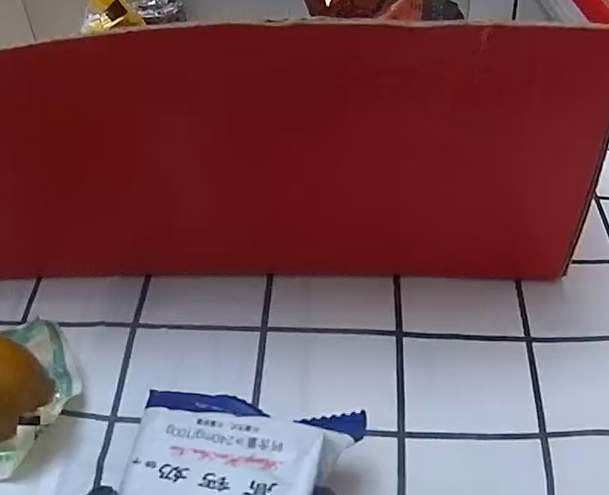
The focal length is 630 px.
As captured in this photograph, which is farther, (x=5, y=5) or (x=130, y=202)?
(x=5, y=5)

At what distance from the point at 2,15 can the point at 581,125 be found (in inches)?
12.26

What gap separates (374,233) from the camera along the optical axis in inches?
8.48

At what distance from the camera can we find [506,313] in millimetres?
222

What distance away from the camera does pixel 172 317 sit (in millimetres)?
225

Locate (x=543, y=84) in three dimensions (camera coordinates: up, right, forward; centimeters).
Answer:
(4.7, 6.7, 16.4)

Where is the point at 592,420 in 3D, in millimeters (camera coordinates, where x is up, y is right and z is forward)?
(-53, 97, 190)

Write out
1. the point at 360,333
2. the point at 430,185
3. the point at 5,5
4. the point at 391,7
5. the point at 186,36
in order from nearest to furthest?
the point at 186,36 < the point at 430,185 < the point at 360,333 < the point at 391,7 < the point at 5,5

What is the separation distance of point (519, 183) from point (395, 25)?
7.0cm

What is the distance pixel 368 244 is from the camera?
221 mm

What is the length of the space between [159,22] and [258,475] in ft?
0.926

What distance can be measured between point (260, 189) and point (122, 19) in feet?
0.587

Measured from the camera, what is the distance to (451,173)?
0.628 ft

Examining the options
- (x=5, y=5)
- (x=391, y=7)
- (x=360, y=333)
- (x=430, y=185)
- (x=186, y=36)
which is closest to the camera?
(x=186, y=36)

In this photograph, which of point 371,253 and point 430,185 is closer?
point 430,185

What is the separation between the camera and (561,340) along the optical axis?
0.698 ft

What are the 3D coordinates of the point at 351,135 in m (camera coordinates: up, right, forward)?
(0.032, 0.014, 0.182)

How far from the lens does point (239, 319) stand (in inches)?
8.79

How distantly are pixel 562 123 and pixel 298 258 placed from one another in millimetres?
104

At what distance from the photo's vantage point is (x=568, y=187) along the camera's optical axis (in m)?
0.194

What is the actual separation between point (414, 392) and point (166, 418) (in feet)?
0.289

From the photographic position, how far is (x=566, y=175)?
19.1 cm

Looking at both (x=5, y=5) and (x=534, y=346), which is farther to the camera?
(x=5, y=5)
